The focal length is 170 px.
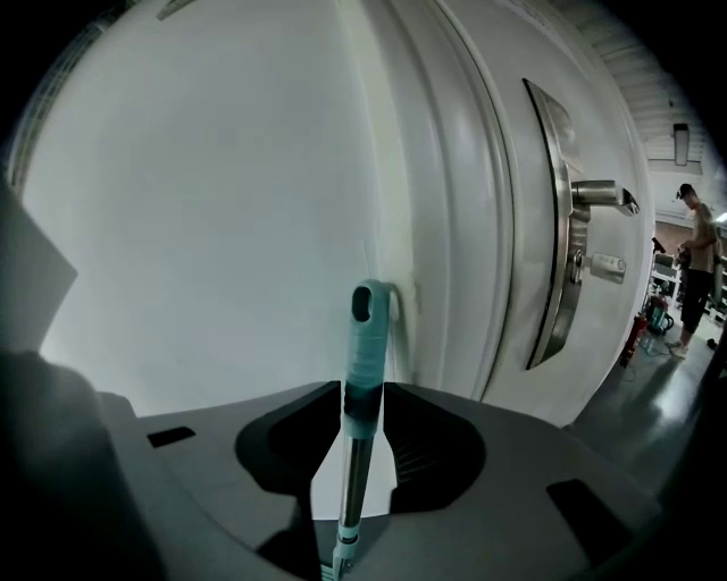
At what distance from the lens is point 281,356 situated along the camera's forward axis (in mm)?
108

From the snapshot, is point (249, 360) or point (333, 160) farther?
point (249, 360)

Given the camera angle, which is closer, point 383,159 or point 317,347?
point 383,159

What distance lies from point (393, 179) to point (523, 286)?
0.13 meters

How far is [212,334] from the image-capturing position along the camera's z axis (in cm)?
9.7

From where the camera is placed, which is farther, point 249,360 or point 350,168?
point 249,360

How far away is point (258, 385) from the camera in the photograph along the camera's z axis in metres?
0.11

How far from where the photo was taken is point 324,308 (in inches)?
4.08

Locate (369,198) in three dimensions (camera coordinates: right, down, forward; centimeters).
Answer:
(0.4, -5.3, 9.0)

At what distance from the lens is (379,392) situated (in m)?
0.09

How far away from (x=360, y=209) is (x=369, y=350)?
79 mm

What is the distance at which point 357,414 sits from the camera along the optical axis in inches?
3.74

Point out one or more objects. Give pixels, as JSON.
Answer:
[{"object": "wall", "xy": [206, 228]}, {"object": "door", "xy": [536, 216]}]

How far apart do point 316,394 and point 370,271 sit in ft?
0.24

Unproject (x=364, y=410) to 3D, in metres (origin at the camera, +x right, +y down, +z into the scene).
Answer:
(0.000, 0.074, 0.094)

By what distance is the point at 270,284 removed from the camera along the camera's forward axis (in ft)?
0.31

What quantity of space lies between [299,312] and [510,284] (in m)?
0.17

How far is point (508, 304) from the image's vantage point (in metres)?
0.12
